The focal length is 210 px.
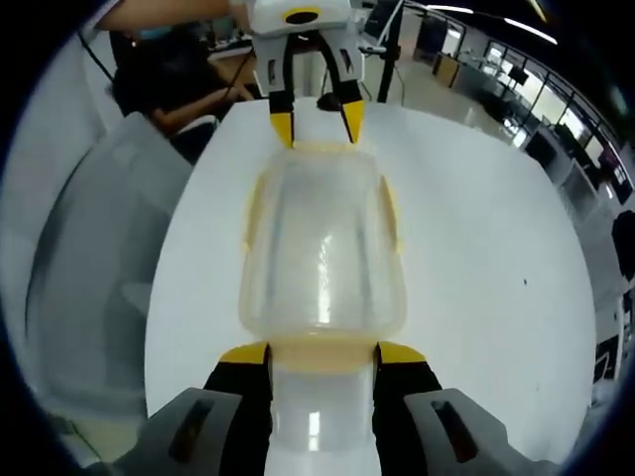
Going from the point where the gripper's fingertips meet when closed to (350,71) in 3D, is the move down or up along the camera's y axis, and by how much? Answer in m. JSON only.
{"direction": "up", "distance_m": 0.213}

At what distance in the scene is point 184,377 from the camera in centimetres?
16.6

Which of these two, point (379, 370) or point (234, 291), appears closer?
point (379, 370)

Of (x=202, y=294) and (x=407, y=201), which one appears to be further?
(x=407, y=201)

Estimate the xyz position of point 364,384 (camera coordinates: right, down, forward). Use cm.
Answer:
(4.6, 14.4, 17.8)

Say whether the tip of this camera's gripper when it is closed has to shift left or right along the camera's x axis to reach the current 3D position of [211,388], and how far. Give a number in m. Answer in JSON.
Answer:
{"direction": "left", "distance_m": 0.052}

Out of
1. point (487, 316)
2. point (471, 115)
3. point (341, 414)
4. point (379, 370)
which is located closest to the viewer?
point (379, 370)

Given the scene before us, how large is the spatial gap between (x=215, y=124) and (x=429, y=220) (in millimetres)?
703

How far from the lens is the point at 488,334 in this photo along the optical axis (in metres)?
0.20

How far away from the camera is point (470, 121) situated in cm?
207.0

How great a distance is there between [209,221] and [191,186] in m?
0.09

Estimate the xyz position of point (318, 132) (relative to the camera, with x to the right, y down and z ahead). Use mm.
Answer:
(-2, -214, 362)

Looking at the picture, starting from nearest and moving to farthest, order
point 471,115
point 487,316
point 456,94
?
point 487,316 → point 471,115 → point 456,94

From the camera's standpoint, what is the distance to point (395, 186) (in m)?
0.30

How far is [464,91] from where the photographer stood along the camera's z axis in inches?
110.02

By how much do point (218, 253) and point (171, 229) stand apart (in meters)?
0.10

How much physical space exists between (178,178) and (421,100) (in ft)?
10.01

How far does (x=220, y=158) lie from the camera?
1.062 ft

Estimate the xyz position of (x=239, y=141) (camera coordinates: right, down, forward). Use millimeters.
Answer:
(-154, -197, 348)

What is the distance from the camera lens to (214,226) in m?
0.26

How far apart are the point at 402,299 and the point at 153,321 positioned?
308mm

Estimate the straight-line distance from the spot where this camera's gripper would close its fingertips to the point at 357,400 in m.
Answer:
0.12

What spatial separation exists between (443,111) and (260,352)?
3.16 meters

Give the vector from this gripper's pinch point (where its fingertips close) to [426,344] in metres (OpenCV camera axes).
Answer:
(0.109, 0.059, 0.069)

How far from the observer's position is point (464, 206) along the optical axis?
0.30 meters

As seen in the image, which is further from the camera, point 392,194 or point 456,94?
point 456,94

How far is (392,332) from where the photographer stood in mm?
200
